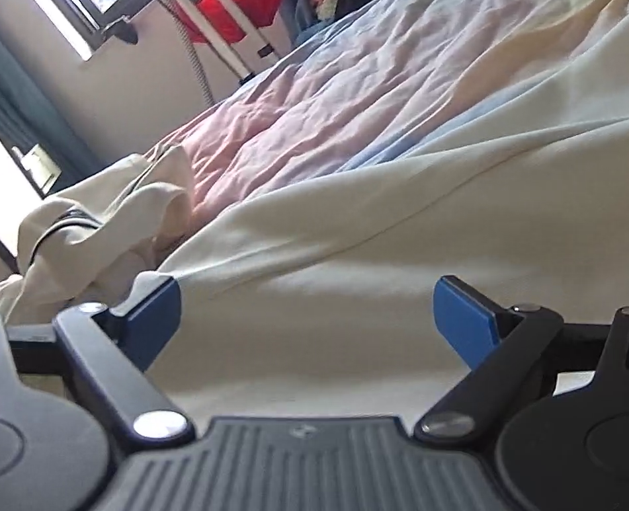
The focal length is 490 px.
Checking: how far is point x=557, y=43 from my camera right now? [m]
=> Somewhere near 0.355 meters.
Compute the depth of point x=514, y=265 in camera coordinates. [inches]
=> Somewhere near 9.0 inches.
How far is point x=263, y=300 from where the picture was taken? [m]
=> It's about 0.293 meters away.
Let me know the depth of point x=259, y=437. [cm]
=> Point x=259, y=437 sits about 5.9 centimeters away.
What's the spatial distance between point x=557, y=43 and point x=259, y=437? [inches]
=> That's roughly 16.3 inches.
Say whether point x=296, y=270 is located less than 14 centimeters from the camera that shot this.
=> No
